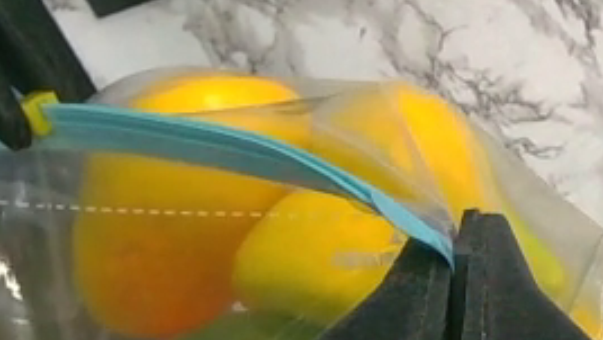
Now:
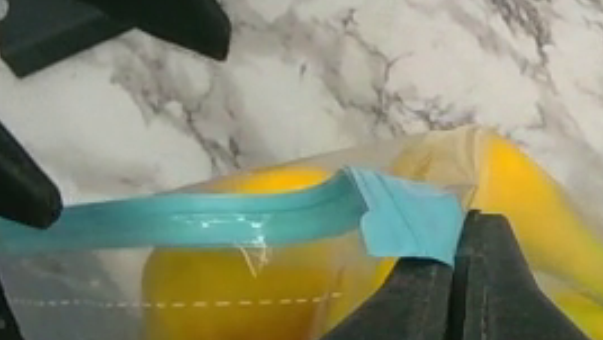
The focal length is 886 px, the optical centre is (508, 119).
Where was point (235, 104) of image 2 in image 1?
[296, 59]
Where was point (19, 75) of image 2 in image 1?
[98, 15]
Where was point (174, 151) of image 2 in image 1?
hidden
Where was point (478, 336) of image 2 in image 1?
on the gripper
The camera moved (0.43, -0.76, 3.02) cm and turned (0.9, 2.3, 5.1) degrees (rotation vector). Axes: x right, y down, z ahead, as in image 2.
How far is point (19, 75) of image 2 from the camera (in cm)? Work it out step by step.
In image 1: (98, 15)
Lens distortion: too large to triangulate
Estimated depth ~ 57.7 cm
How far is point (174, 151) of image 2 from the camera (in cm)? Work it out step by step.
In image 1: hidden, so can't triangulate
Estimated depth ~ 54.9 cm
